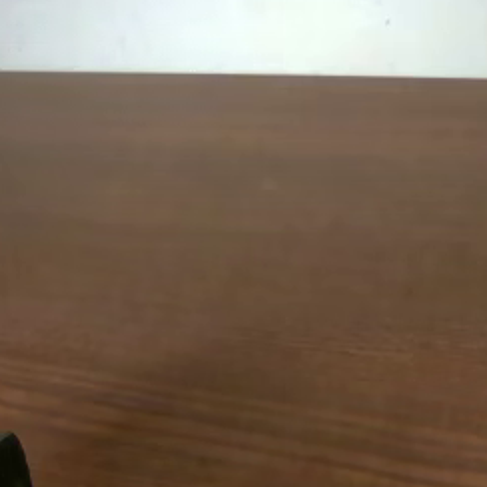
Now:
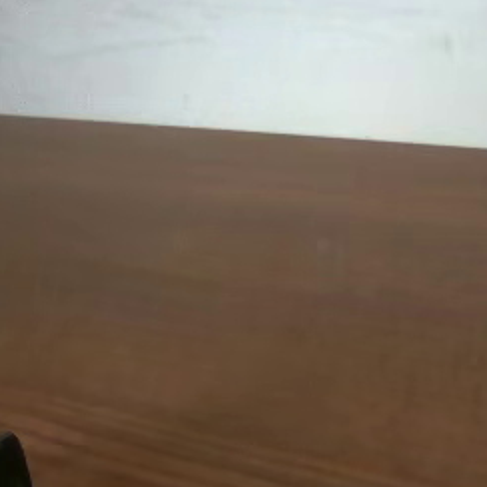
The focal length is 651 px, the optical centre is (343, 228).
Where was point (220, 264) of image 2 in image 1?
[164, 210]
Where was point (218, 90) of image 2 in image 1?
[156, 31]
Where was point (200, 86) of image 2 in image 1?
[137, 28]
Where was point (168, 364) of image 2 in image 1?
[111, 315]
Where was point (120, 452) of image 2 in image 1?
[62, 407]
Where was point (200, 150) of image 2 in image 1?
[142, 95]
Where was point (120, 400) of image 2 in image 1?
[61, 354]
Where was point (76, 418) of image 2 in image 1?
[16, 376]
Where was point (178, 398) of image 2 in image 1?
[122, 348]
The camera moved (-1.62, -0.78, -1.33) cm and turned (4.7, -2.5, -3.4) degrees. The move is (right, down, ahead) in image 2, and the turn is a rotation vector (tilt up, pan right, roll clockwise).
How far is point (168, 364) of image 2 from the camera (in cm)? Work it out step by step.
In image 1: (111, 315)
Lens distortion: small
With the camera's turn undone = (111, 315) rotated by (-4.7, 2.5, 3.4) degrees = (133, 355)
Shift in x = 133 − 168 = -35 px
Pixels from centre = 133 − 343 = -210 px
Depth = (focal length × move right − pixels from centre × move ahead) ÷ shift = (651 × (-1.62) − (-210) × (-1.33)) ÷ (-35) = (-1054.62 − 279.3) ÷ (-35) = -1333.92 ÷ (-35) = 38.1 cm
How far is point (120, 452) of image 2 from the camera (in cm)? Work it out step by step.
In image 1: (62, 407)
Lens distortion: small
With the camera's turn undone = (62, 407) rotated by (-4.7, 2.5, 3.4) degrees = (77, 446)
Shift in x = 77 − 120 = -43 px
Pixels from centre = 77 − 343 = -266 px
Depth = (focal length × move right − pixels from centre × move ahead) ÷ shift = (651 × (-1.62) − (-266) × (-1.33)) ÷ (-43) = (-1054.62 − 353.78) ÷ (-43) = -1408.4 ÷ (-43) = 32.8 cm
